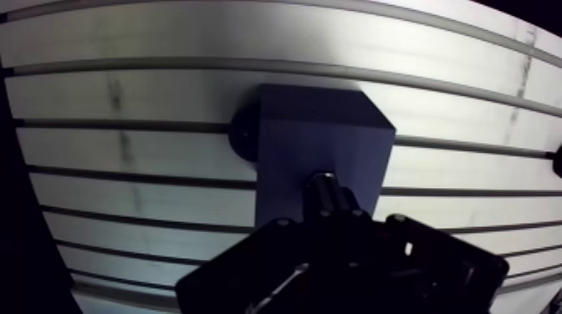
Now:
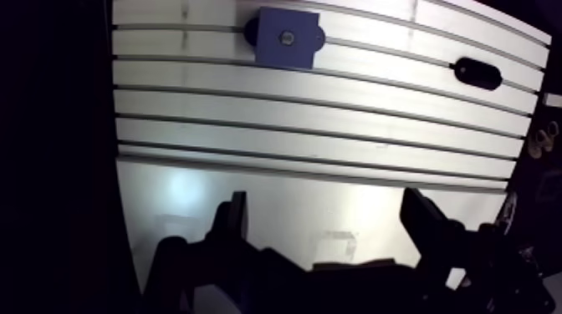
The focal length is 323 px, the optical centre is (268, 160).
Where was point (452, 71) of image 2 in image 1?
[550, 162]
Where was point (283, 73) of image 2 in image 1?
hidden
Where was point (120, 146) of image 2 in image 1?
[73, 275]
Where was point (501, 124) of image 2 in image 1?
out of view
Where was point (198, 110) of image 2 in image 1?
[169, 248]
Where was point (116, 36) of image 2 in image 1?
[23, 136]
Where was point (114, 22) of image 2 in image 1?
[16, 115]
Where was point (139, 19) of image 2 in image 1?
[47, 111]
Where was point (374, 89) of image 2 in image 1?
[448, 206]
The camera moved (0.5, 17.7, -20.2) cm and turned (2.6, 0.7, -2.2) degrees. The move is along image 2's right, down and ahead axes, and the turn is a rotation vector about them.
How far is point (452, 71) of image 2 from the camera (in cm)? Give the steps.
Match in image 1: (550, 162)
Lens distortion: too large to triangulate
Estimated depth ≈ 46.1 cm
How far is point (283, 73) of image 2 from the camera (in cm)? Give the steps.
Match in image 1: hidden, so can't triangulate
Estimated depth ≈ 47.4 cm
